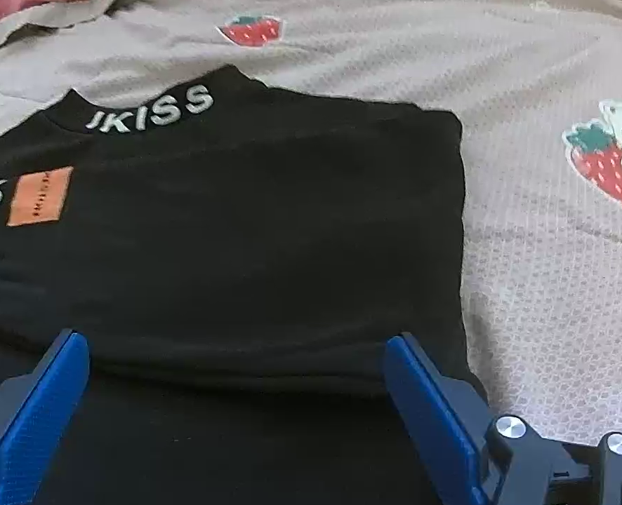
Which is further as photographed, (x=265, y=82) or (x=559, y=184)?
(x=265, y=82)

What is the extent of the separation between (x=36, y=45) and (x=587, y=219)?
563mm

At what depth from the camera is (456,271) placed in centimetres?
17.8

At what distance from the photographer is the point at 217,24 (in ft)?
1.104

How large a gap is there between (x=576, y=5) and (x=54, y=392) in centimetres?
49.3

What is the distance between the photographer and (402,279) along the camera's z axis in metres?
0.179

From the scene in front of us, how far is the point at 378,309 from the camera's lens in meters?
0.173

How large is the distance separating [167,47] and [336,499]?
0.348 meters

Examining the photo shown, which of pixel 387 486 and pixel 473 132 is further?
pixel 473 132

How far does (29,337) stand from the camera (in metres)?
0.172

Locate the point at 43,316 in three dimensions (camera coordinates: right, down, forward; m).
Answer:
(-0.129, 0.034, 0.181)

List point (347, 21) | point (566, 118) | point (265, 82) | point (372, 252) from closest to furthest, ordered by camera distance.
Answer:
point (372, 252), point (566, 118), point (265, 82), point (347, 21)

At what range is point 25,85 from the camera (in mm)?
339

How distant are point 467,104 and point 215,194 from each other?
0.546 ft

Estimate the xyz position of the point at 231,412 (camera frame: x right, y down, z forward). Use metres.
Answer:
(-0.028, 0.061, 0.154)

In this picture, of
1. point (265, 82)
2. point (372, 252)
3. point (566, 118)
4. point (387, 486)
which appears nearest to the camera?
point (387, 486)

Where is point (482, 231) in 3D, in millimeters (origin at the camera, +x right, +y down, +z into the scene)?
(84, -9, 199)

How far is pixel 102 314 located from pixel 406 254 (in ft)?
0.459

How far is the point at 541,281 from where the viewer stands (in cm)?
17.7

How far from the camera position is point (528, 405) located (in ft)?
0.471

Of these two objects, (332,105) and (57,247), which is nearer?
(57,247)

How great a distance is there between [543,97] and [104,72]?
1.139 ft

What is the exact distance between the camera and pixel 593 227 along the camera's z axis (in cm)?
18.8
